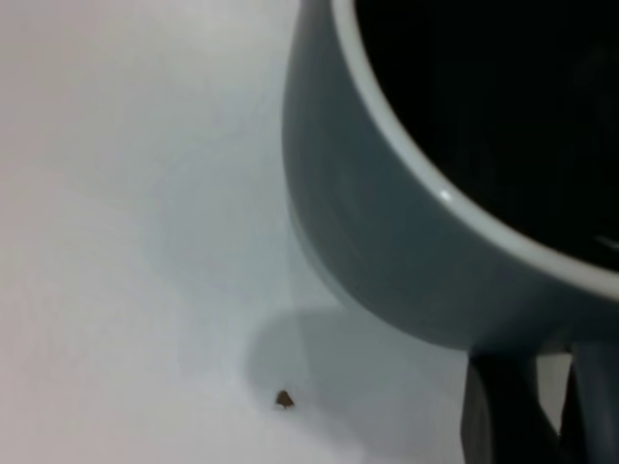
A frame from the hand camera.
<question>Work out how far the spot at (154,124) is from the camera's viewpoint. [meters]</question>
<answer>0.176 m.</answer>
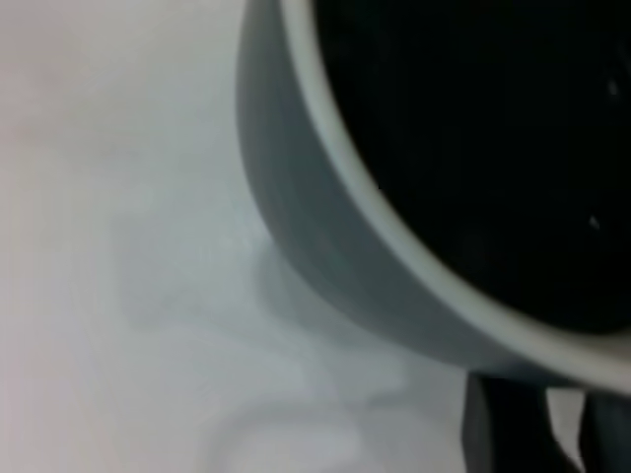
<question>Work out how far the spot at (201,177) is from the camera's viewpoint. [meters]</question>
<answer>0.153 m.</answer>
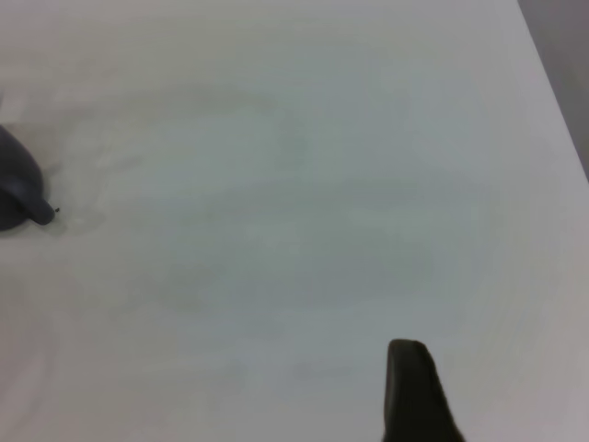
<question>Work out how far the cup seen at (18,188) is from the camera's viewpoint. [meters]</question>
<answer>0.527 m.</answer>
